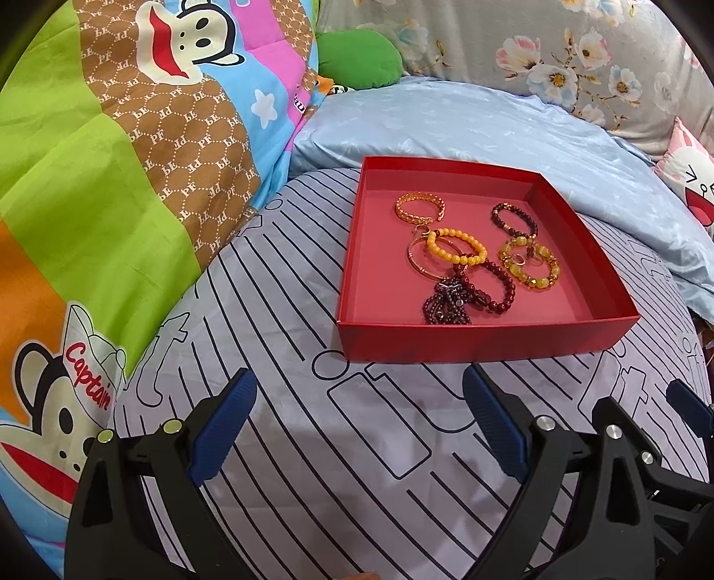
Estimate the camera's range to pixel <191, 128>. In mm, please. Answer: From the lens, pixel <191, 128> is about 227 mm away.
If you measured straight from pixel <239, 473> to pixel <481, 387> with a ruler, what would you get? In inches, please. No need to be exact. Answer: A string stretched from pixel <239, 473> to pixel <481, 387> would measure 6 in.
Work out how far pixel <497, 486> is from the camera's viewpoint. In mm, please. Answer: In camera coordinates, pixel <497, 486> has a depth of 121 mm.
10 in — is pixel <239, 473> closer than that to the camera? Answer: yes
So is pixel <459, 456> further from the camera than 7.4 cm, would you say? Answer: yes
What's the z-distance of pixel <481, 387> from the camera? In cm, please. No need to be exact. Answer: Along the camera's viewing axis, pixel <481, 387> is 9 cm out.
